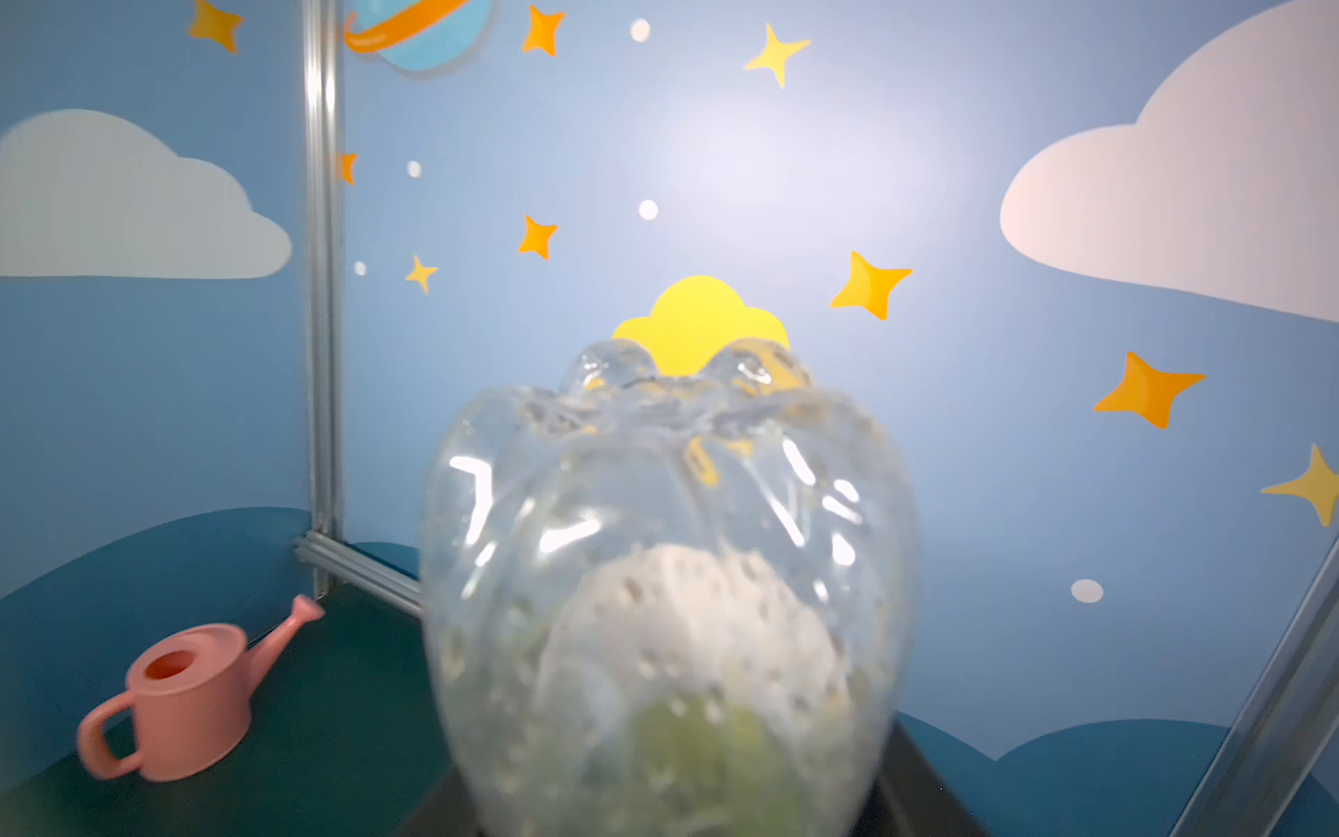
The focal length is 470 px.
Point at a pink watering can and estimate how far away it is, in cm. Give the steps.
Location: (192, 681)
Endpoints: (155, 645), (247, 727)
Size in the image = sqrt((247 - 155)^2 + (727 - 645)^2) = 123 px
Real size ≈ 13.6 cm
Depth = focal length * real size / size in the image = 470 * 13.6 / 123 = 52.0 cm
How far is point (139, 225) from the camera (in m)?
0.515
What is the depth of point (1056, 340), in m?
0.426
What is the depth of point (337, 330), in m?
0.722
